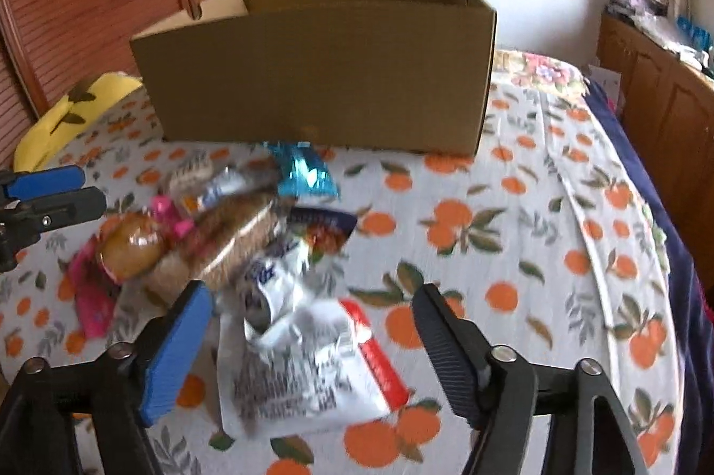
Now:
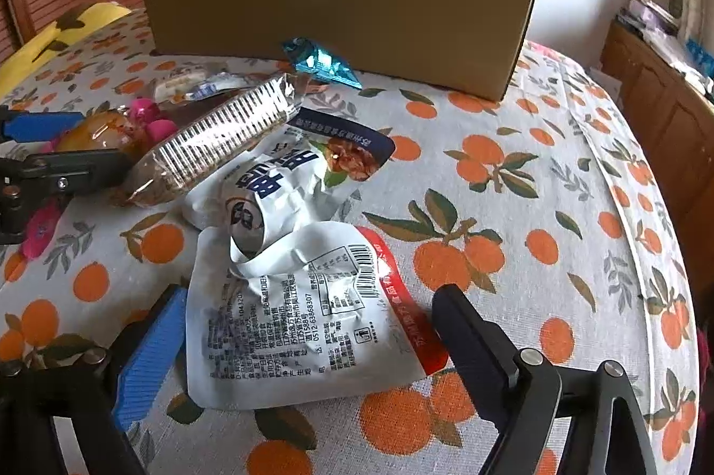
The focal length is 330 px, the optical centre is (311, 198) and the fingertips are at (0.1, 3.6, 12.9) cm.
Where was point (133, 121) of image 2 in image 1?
[158, 222]
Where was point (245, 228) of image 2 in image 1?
[257, 310]
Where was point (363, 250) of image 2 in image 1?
[342, 322]
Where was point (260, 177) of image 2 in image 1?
[259, 269]
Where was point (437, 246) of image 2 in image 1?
[405, 309]
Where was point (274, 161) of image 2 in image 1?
[268, 254]
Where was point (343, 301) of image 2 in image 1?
[327, 363]
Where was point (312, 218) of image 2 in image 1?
[304, 293]
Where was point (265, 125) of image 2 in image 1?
[261, 235]
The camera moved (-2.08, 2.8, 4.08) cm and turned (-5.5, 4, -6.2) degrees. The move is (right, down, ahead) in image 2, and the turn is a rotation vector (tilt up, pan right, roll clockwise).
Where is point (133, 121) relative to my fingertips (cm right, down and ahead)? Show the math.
Match in image 1: (158, 222)
Lens distortion: too large to triangulate
Depth ≈ 15.3 cm
Right of the camera ≈ -9.4 cm
Down from the camera ≈ -4.1 cm
Offset = (right, down, depth) - fingertips = (-9.4, -4.1, 15.3) - (0.1, 3.6, 12.9) = (-9.5, -7.7, 2.4) cm
Between the fingers? no
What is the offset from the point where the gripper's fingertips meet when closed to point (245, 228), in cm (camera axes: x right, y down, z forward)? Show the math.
Match in image 1: (257, 310)
Lens distortion: too large to triangulate
Depth ≈ 12.3 cm
Right of the camera = (x - centre x) * depth / focal length = (245 - 311) * 12.3 / 330 = -2.5 cm
Down from the camera = (y - centre y) * depth / focal length = (228 - 198) * 12.3 / 330 = 1.1 cm
Offset = (right, down, depth) - fingertips = (-2.5, 1.1, 12.3) - (0.1, 3.6, 12.9) = (-2.6, -2.5, -0.6) cm
Between the fingers? no
